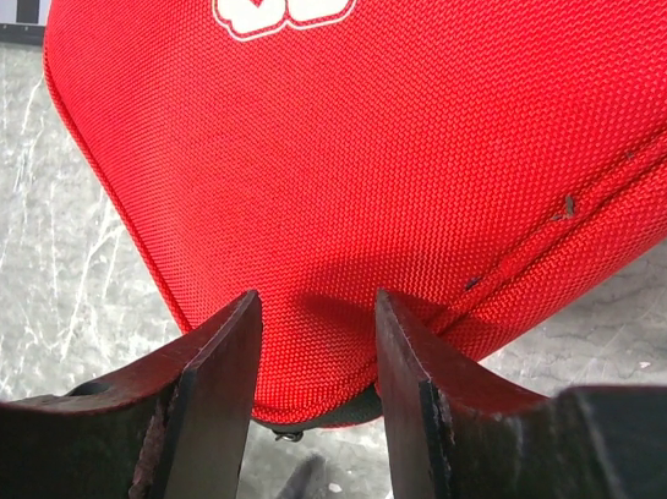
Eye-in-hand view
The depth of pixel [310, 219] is 15 centimetres.
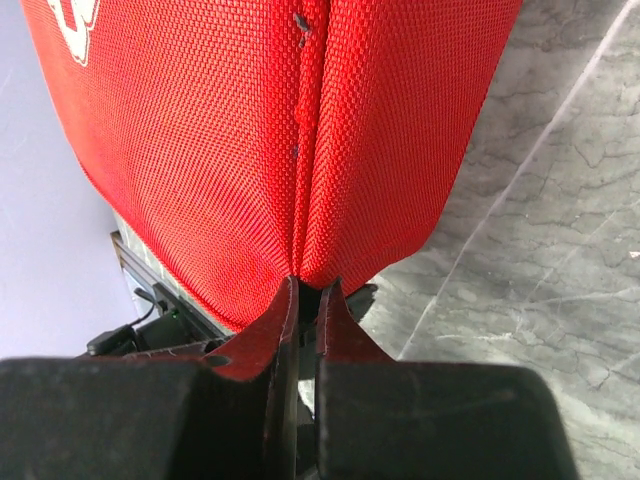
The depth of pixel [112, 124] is 16 centimetres.
